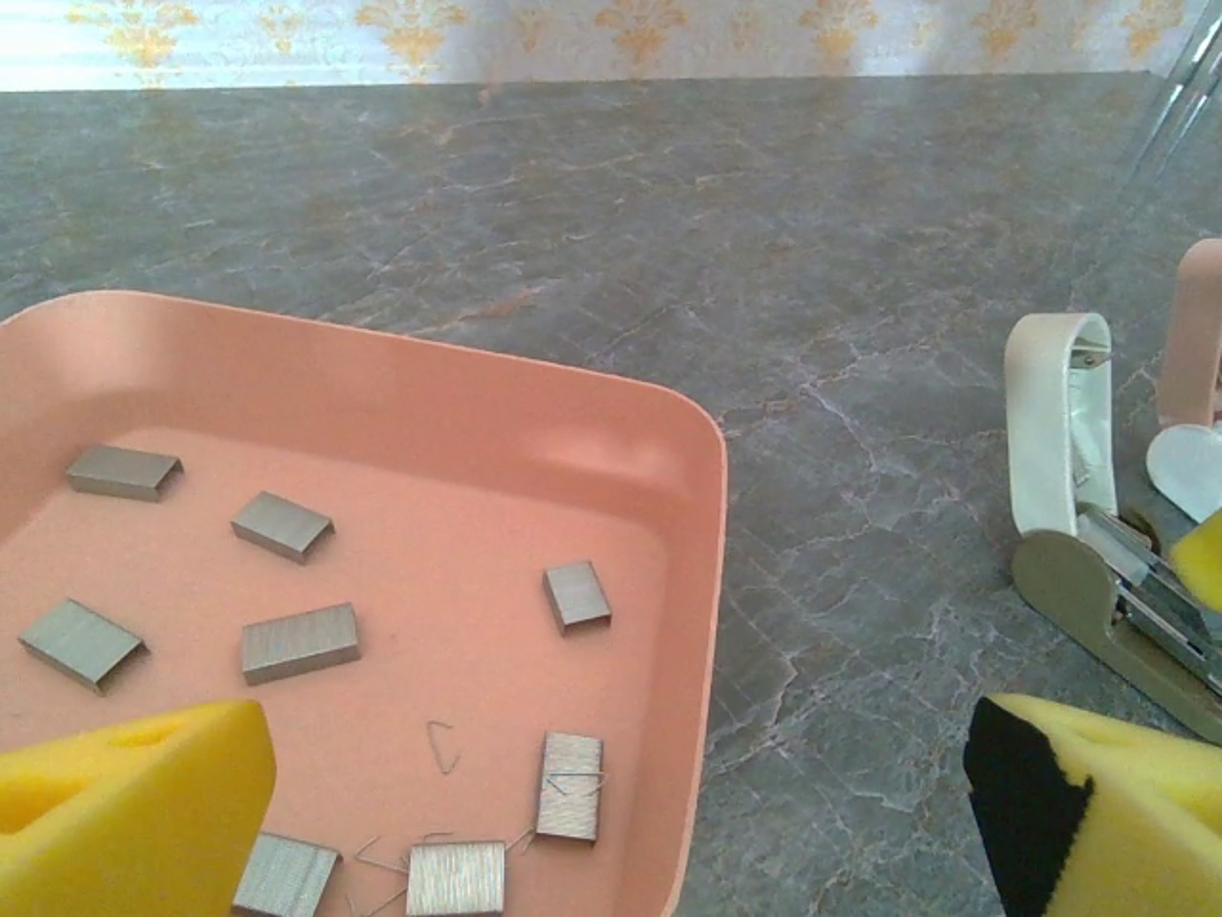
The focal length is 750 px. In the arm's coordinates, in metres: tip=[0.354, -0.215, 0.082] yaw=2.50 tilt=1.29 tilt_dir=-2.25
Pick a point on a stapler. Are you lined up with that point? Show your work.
Stapler: pixel (1089, 572)
Where the gripper would land if lowered straight down: (571, 914)
Gap right in the image ≈ 0.127 m
Gap up in the image ≈ 0.075 m
Image right, in the arm's axes = (cos(yaw), sin(yaw)) = (cos(2.50), sin(2.50)) = (-0.801, 0.598)
Image up, in the arm's axes = (-sin(yaw), cos(yaw)) = (-0.598, -0.801)
Move = gap right × image right + gap up × image up = 0.127 × (-0.801, 0.598) + 0.075 × (-0.598, -0.801) = (-0.147, 0.016) m
Target = tip + move = (0.354, -0.215) + (-0.147, 0.016) = (0.207, -0.199) m
Length of the move = √((-0.147)² + 0.016²) = 0.148 m
Lined up (within 0.02 m)? 0.148 ≥ 0.02, so no
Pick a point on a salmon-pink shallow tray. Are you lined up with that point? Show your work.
Salmon-pink shallow tray: pixel (468, 472)
Where the gripper would land if lowered straight down: (571, 914)
Gap right in the image ≈ -0.033 m
Gap up in the image ≈ 0.108 m
Image right, in the arm's axes = (cos(yaw), sin(yaw)) = (cos(2.50), sin(2.50)) = (-0.801, 0.598)
Image up, in the arm's axes = (-sin(yaw), cos(yaw)) = (-0.598, -0.801)
Move = gap right × image right + gap up × image up = -0.033 × (-0.801, 0.598) + 0.108 × (-0.598, -0.801) = (-0.038, -0.106) m
Target = tip + move = (0.354, -0.215) + (-0.038, -0.106) = (0.316, -0.321) m
Length of the move = √((-0.038)² + (-0.106)²) = 0.113 m
Lined up (within 0.02 m)? 0.113 ≥ 0.02, so no
